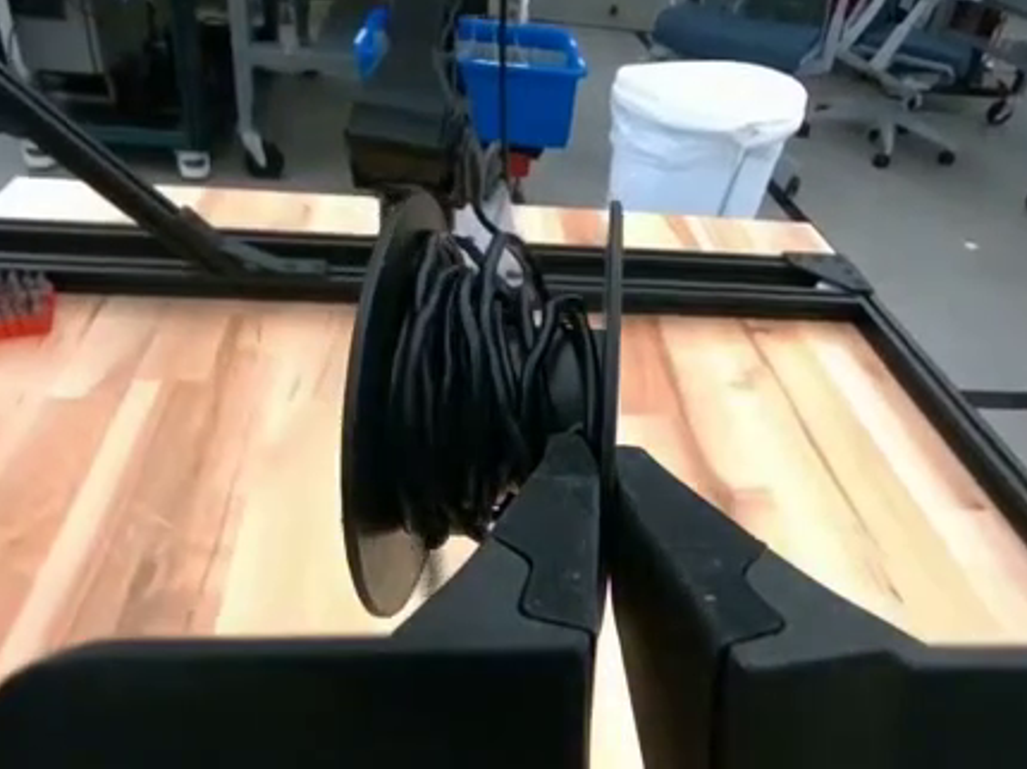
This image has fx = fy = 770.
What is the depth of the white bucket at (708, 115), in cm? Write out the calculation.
True span ≈ 37.2 cm
Opposite edges: (612, 132), (784, 142)
Span in the image = √((784 - 612)² + (142 - 132)²) = 172 px
Distance = focal length × true span / span in the image = 770 × 37.2 / 172 = 166.5 cm
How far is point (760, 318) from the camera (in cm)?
62.4
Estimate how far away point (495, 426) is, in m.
0.127
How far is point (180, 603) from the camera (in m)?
0.359
